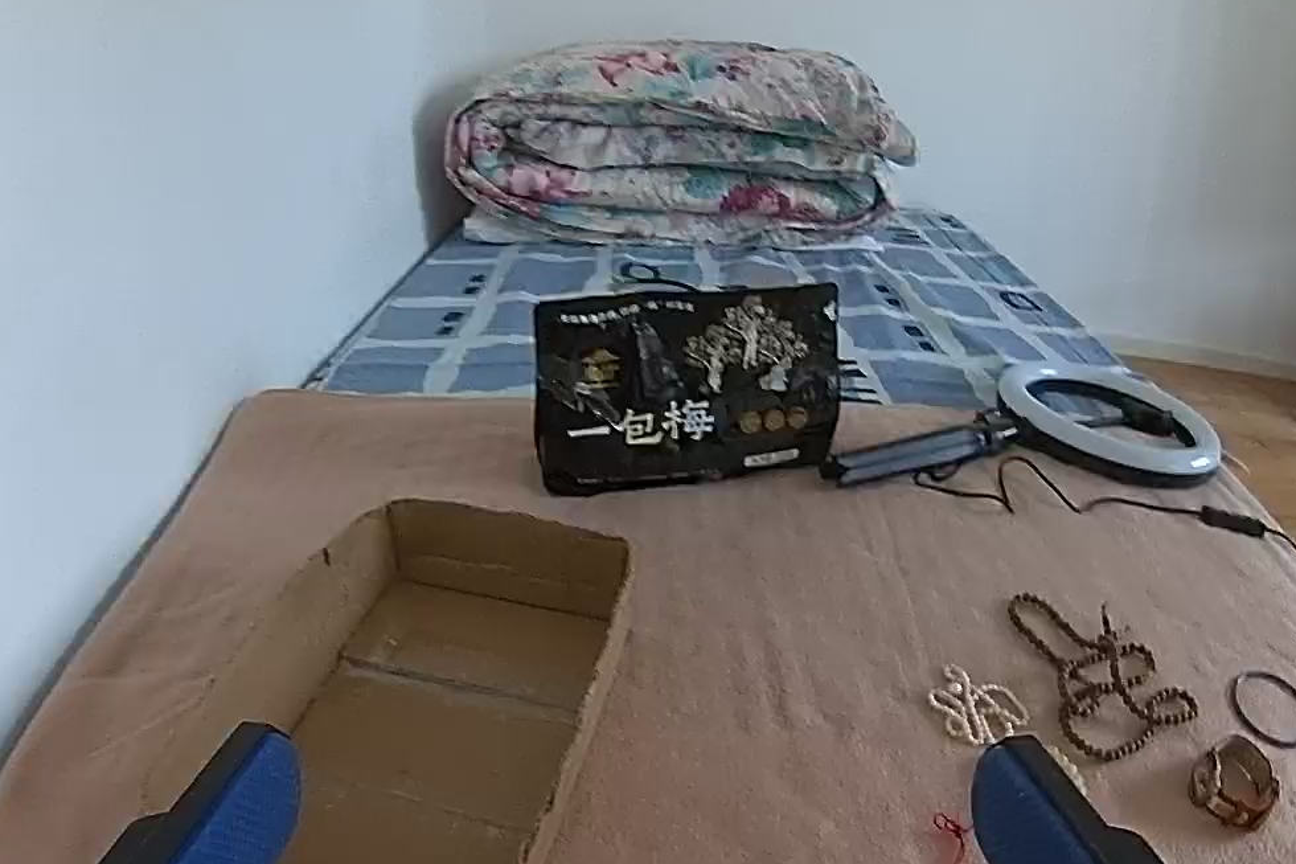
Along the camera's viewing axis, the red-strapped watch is 0.350 m out.
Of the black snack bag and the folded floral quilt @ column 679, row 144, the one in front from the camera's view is the black snack bag.
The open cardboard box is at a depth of 0.414 m.
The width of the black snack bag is 0.154 m.
